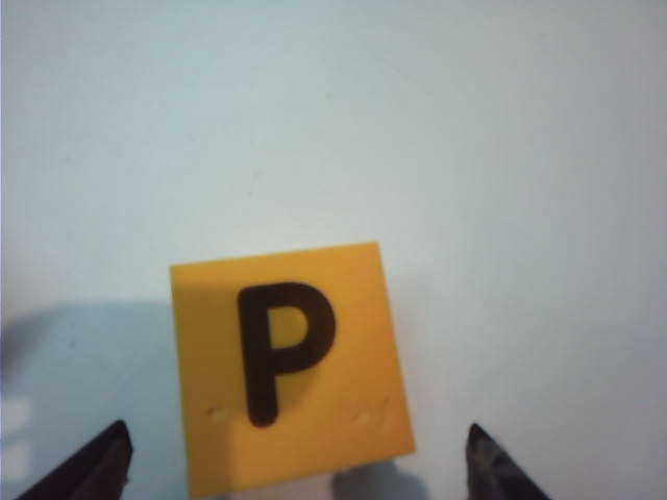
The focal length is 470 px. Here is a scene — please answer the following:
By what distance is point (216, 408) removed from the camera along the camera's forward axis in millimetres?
102

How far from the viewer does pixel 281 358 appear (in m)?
0.11

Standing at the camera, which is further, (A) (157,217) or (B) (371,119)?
(B) (371,119)

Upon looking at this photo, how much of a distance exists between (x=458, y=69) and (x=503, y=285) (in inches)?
3.54

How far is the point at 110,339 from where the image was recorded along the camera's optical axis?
14.8 centimetres

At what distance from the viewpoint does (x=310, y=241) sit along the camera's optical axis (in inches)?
6.54

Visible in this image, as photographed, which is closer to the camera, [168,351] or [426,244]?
[168,351]

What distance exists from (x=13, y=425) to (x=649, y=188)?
241mm

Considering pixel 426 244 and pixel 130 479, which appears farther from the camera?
pixel 426 244

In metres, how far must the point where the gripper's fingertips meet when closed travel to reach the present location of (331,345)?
0.02

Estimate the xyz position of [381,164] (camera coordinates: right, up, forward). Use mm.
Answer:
(15, 33, 178)

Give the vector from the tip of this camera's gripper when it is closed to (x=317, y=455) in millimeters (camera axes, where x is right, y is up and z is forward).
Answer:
(4, -6, 8)

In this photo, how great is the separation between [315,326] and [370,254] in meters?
0.02

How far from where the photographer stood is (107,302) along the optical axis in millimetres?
151

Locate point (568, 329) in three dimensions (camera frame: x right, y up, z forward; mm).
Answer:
(82, -29, 173)

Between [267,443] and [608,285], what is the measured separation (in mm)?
143

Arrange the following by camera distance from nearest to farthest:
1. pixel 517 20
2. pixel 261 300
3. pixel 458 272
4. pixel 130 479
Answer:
pixel 261 300
pixel 130 479
pixel 458 272
pixel 517 20

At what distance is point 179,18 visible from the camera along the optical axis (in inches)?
7.04

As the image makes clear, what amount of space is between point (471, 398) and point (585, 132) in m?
0.12

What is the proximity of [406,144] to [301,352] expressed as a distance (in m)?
0.10

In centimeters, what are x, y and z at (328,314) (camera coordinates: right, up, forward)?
(-0.3, -1.5, 11.1)

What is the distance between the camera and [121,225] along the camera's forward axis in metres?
0.16

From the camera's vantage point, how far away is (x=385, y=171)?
0.18 metres

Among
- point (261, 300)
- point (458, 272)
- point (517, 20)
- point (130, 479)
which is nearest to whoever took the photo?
point (261, 300)

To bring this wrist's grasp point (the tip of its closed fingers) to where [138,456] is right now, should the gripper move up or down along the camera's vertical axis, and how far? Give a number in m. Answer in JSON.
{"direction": "down", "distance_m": 0.023}

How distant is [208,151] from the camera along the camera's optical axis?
6.62 inches

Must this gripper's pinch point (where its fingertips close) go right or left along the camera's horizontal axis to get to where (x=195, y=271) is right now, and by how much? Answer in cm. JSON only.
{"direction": "left", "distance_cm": 2.4}
